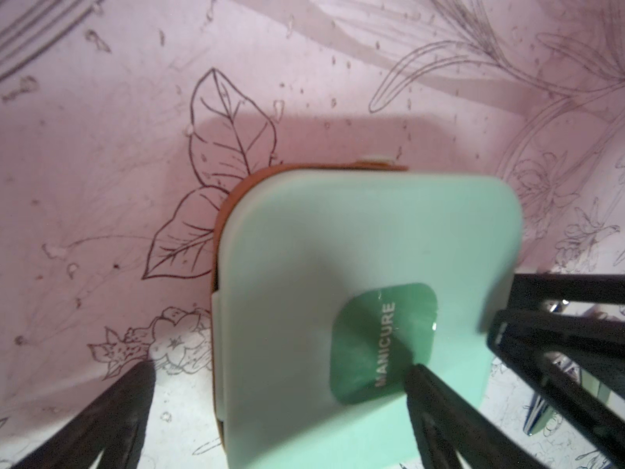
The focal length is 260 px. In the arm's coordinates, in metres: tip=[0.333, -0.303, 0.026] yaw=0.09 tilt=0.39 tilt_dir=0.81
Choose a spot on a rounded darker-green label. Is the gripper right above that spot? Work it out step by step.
Rounded darker-green label: at (385, 323)
Going straight down, the gripper lands at: (281, 379)
Gap right in the picture ≈ 0.030 m
Gap up in the picture ≈ 0.023 m
Picture right, in the arm's axes = (cos(yaw), sin(yaw)) = (cos(0.09), sin(0.09)) = (0.996, 0.090)
Picture up, in the arm's axes = (-sin(yaw), cos(yaw)) = (-0.090, 0.996)
Move = gap right × picture right + gap up × picture up = 0.030 × (0.996, 0.090) + 0.023 × (-0.090, 0.996) = (0.028, 0.026) m
Goal = tip + move = (0.333, -0.303) + (0.028, 0.026) = (0.361, -0.277) m
Length of the move = √(0.028² + 0.026²) = 0.038 m
Lined up (within 0.02 m)? 0.038 ≥ 0.02, so no
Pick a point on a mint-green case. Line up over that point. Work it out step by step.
Mint-green case: at (328, 235)
Going straight down, the gripper lands at: (281, 379)
Gap right in the picture ≈ 0.009 m
Gap up in the picture ≈ 0.052 m
Picture right, in the arm's axes = (cos(yaw), sin(yaw)) = (cos(0.09), sin(0.09)) = (0.996, 0.090)
Picture up, in the arm's axes = (-sin(yaw), cos(yaw)) = (-0.090, 0.996)
Move = gap right × picture right + gap up × picture up = 0.009 × (0.996, 0.090) + 0.052 × (-0.090, 0.996) = (0.004, 0.053) m
Goal = tip + move = (0.333, -0.303) + (0.004, 0.053) = (0.337, -0.250) m
Length of the move = √(0.004² + 0.053²) = 0.053 m
Already lined up (within 0.02 m)? 0.053 ≥ 0.02, so no
